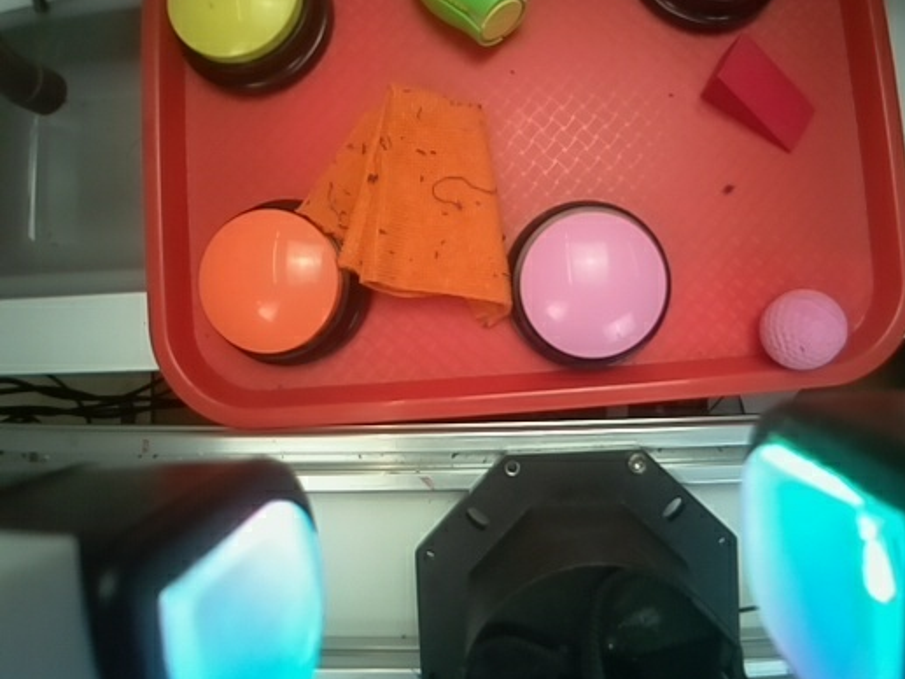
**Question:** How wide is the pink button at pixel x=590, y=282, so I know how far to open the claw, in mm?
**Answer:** 73 mm.

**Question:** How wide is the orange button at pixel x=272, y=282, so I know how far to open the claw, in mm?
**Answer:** 68 mm.

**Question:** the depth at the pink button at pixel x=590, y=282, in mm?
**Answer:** 268 mm.

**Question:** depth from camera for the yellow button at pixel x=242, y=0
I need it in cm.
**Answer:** 27.0 cm.

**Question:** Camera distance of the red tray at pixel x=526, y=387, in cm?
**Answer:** 28.9 cm.

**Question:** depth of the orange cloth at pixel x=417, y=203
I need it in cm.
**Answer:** 27.9 cm.

